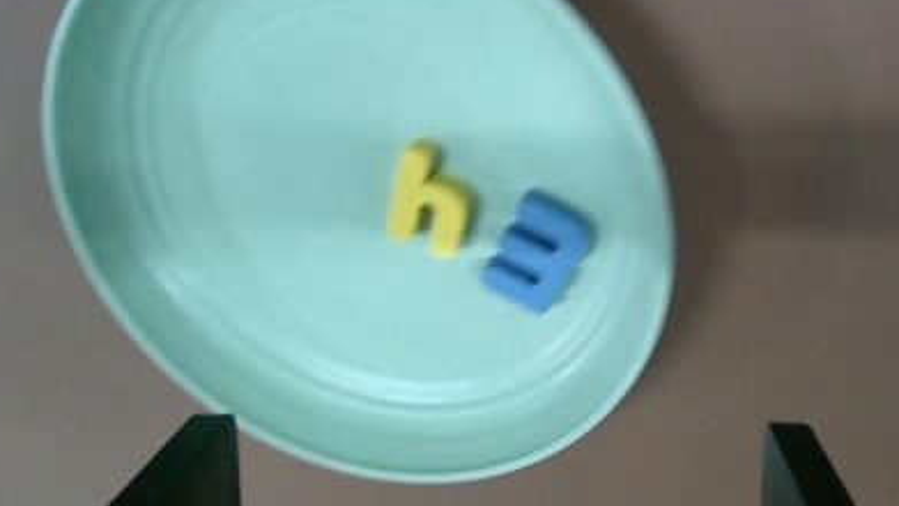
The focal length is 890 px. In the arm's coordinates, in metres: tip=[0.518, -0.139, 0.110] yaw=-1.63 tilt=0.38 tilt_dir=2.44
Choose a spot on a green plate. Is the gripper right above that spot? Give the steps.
Green plate: at (272, 33)
Spot straight below the gripper: (607, 202)
Offset right in the image ≈ -0.104 m
Offset up in the image ≈ 0.046 m
Image right, in the arm's axes = (cos(yaw), sin(yaw)) = (cos(-1.63), sin(-1.63)) = (-0.059, -0.998)
Image up, in the arm's axes = (-sin(yaw), cos(yaw)) = (0.998, -0.059)
Move = offset right × image right + offset up × image up = -0.104 × (-0.059, -0.998) + 0.046 × (0.998, -0.059) = (0.052, 0.101) m
Target = tip + move = (0.518, -0.139) + (0.052, 0.101) = (0.570, -0.038) m
Distance to move = √(0.052² + 0.101²) = 0.114 m
Lined up (within 0.02 m)? 0.114 ≥ 0.02, so no
